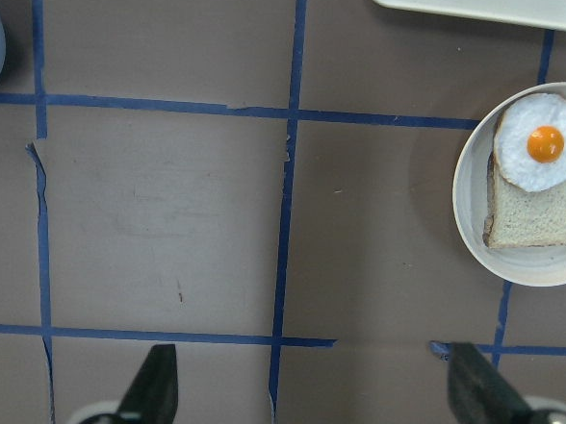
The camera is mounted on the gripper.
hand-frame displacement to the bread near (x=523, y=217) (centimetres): 23.0 right / 0.3 up / 28.2 forward
